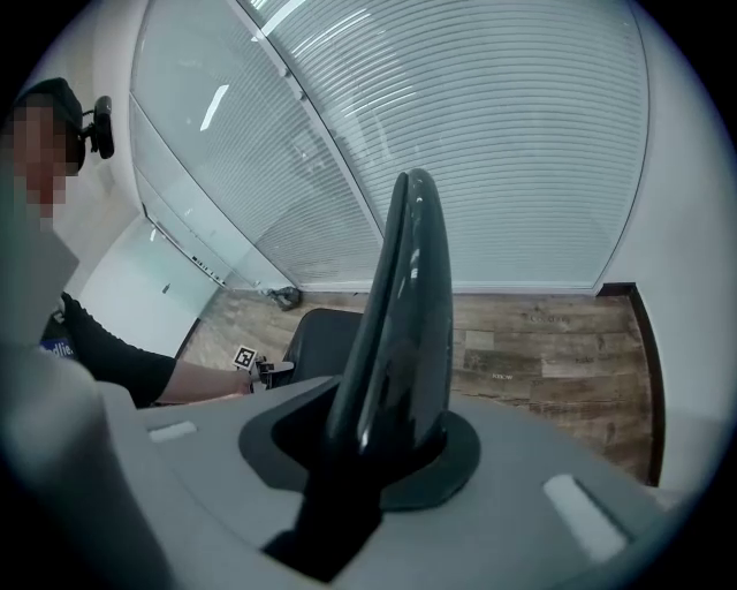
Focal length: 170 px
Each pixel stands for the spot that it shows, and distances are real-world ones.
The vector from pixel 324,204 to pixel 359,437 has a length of 88.8cm.
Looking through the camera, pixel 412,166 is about 51.4cm away.
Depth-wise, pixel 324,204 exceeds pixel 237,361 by 33.8cm.
